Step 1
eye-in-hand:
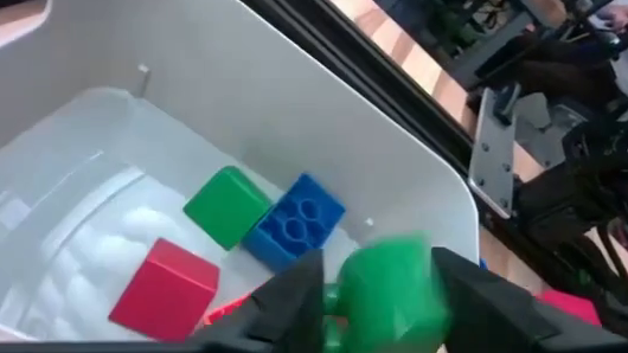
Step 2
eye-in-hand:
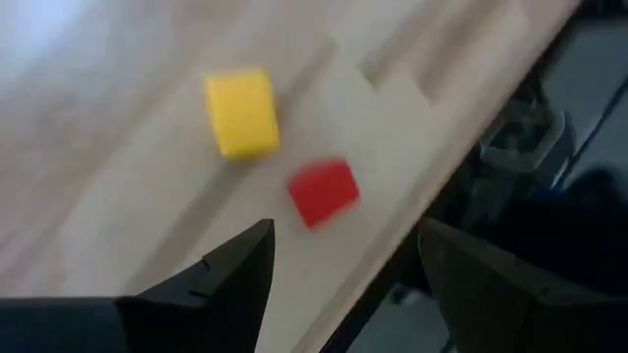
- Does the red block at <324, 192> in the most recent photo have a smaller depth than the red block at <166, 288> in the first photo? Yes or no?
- No.
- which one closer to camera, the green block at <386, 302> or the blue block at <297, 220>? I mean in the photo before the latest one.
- The green block.
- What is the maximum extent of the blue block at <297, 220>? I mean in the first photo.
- Approximately 2 inches.
